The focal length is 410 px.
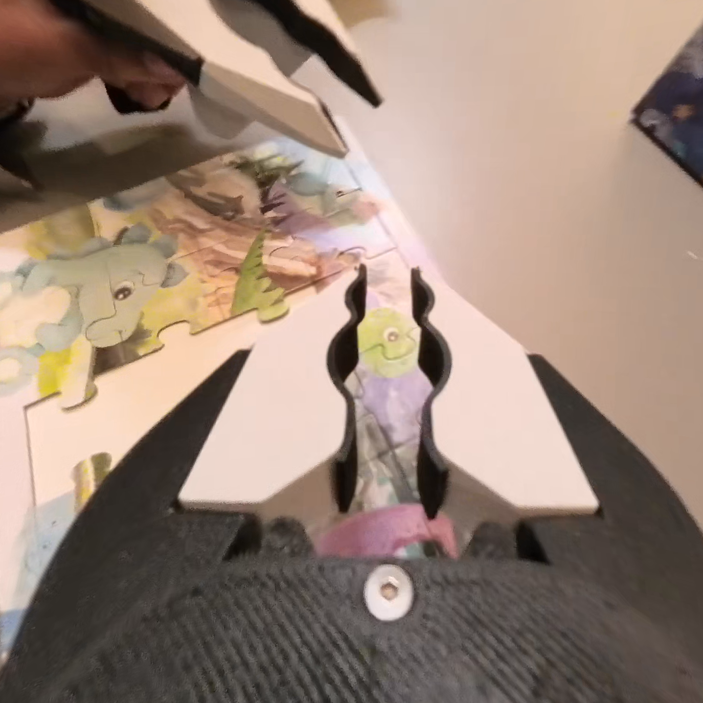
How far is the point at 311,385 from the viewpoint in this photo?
0.287 feet

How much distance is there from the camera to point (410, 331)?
0.196 metres

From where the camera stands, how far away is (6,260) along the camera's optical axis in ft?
0.772

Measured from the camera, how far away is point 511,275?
7.87 inches

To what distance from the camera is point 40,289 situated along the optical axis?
0.227 m

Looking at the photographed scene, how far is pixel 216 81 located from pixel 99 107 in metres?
0.169

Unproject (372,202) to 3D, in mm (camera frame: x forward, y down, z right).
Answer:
(223, -85, 14)

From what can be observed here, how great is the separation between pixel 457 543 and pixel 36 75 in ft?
0.875

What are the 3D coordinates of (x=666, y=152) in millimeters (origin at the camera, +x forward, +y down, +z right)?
(213, -118, 187)

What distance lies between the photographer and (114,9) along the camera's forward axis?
13.7 centimetres

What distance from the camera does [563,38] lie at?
25.2cm

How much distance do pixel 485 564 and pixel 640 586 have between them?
0.83 inches

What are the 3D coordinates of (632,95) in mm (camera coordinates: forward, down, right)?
(229, -164, 181)

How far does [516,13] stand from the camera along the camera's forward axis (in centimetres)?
26.4

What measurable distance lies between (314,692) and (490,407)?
0.051 m

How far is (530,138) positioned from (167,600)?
26.8 centimetres

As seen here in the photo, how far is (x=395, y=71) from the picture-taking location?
0.841 ft

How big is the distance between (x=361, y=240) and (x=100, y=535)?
0.178 meters
